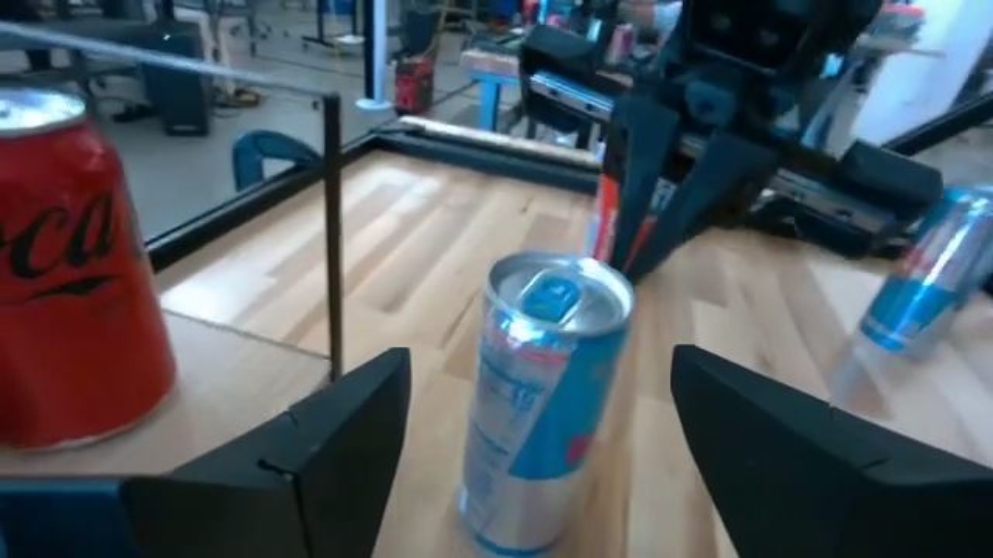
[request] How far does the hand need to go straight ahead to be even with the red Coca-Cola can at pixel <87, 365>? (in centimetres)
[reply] ~6.1 centimetres
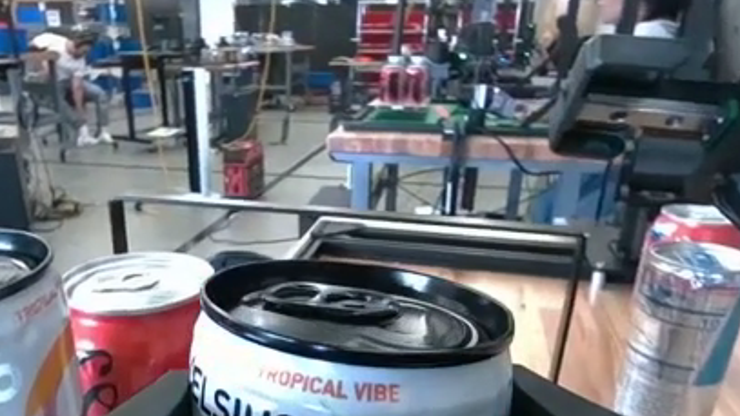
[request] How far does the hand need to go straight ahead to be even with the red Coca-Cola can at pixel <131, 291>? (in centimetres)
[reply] ~8.9 centimetres
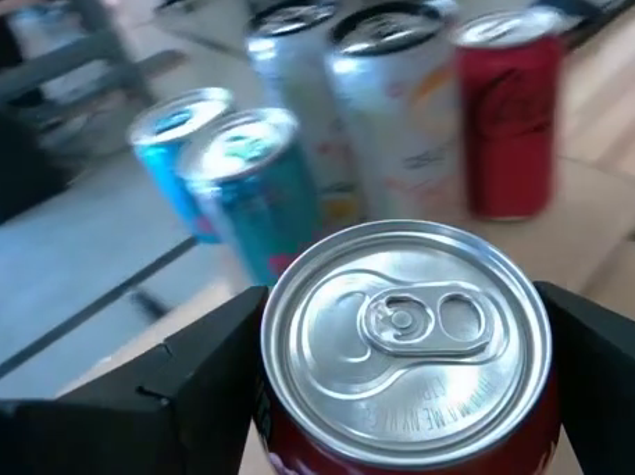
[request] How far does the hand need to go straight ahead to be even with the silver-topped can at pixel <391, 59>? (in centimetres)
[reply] ~9.9 centimetres
